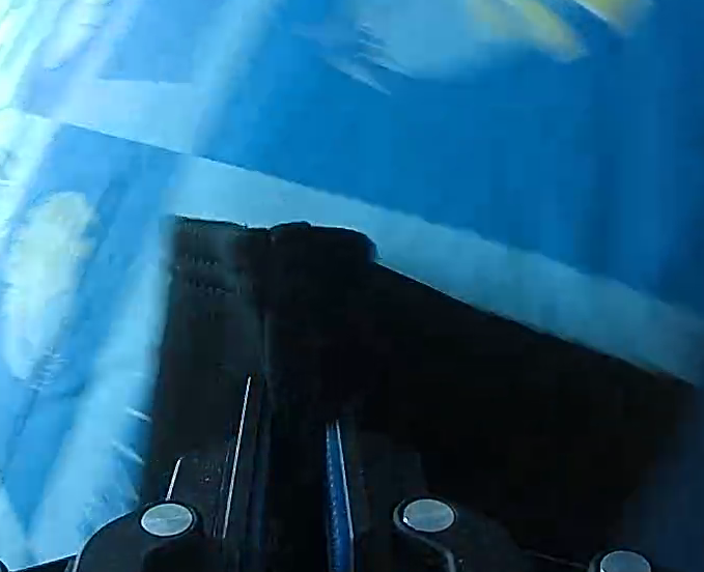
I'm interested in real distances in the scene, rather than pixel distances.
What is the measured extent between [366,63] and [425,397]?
0.139 meters

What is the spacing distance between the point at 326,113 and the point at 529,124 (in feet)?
0.299

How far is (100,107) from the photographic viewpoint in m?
0.405

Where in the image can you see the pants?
(251,288)

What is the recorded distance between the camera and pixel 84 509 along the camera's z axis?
0.854ft

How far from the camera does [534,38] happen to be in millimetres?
191

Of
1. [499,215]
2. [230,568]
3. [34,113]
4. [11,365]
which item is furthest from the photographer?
[34,113]

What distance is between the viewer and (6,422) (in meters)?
0.344

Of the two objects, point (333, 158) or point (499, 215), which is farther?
point (333, 158)

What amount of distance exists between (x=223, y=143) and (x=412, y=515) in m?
0.235

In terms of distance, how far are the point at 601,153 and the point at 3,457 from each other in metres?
0.354

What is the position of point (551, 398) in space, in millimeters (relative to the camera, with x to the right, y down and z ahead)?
(49, 28, 151)

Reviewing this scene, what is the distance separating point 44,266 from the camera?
1.233 feet

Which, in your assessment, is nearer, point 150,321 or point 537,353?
point 537,353

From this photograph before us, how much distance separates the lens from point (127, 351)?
278mm

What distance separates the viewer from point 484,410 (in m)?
0.157

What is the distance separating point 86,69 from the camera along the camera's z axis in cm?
46.1

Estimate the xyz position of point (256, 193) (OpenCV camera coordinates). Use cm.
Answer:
(-3.9, -3.8, 25.6)
